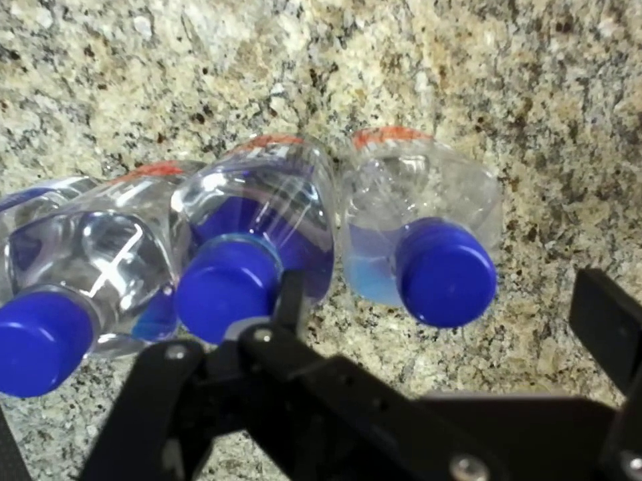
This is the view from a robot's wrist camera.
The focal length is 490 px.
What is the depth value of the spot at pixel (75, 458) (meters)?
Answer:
approximately 0.394 m
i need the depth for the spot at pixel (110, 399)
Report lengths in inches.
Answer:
approximately 14.7 in
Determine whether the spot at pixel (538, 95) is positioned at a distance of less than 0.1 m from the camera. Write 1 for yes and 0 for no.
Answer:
0
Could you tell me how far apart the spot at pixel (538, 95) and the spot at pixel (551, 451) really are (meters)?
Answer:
approximately 0.269 m
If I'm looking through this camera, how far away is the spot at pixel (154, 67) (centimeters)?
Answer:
approximately 29.9 cm
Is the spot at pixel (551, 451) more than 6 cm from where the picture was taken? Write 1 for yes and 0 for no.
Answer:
1
